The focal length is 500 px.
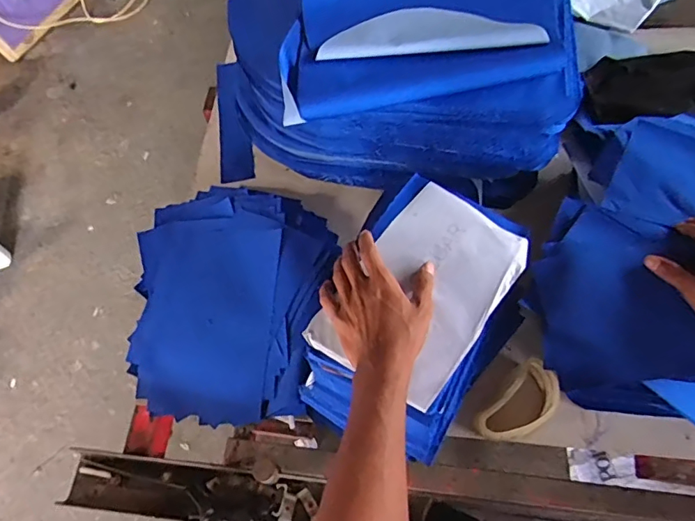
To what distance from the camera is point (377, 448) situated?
43.5cm

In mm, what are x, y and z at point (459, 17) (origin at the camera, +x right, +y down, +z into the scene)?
(136, -295, 607)

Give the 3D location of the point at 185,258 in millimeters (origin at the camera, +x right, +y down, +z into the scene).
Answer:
(-227, -2, 705)

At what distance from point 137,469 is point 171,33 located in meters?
1.84

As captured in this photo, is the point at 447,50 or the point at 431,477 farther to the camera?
the point at 431,477

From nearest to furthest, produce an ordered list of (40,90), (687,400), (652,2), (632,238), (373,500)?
1. (373,500)
2. (687,400)
3. (632,238)
4. (652,2)
5. (40,90)

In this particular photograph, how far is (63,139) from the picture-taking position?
1759mm

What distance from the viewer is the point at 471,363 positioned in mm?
588

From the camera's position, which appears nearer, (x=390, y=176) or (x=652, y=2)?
(x=390, y=176)

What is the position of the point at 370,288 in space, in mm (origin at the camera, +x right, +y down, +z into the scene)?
(24, 29, 517)

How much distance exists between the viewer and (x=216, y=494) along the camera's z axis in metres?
0.58

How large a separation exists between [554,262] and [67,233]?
1.59 metres

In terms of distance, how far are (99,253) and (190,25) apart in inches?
38.82

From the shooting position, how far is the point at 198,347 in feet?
2.16

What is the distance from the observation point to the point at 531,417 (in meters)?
0.65

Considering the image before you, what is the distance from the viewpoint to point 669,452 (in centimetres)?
62.3

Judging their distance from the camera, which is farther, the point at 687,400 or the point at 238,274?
the point at 238,274

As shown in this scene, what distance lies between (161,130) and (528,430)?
1.66 m

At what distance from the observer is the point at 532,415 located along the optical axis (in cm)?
64.6

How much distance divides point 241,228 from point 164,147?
1245mm

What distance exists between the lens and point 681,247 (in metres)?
0.57

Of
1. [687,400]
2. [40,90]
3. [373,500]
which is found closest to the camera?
[373,500]

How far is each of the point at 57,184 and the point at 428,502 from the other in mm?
1658
